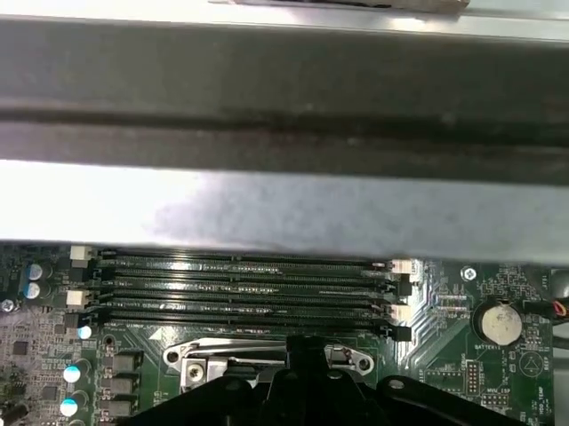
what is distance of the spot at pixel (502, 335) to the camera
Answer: 17.0 centimetres.
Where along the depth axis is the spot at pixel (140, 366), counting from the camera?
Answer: 17.1 centimetres.
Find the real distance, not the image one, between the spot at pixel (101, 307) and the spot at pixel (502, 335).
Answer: 19.4 centimetres.
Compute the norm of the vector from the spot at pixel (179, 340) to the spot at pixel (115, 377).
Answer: 3.3 centimetres.
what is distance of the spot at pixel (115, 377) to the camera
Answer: 16.5 centimetres.
